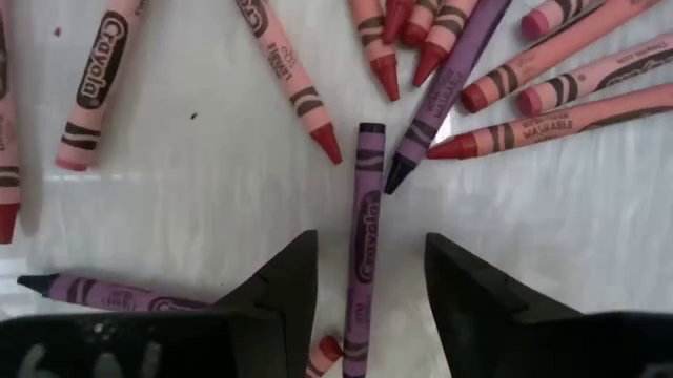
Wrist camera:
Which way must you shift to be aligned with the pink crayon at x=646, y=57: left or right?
right
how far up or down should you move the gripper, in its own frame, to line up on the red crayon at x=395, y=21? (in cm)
7 up
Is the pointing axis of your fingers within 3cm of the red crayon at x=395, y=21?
No
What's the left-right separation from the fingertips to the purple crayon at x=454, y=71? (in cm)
2 to the right
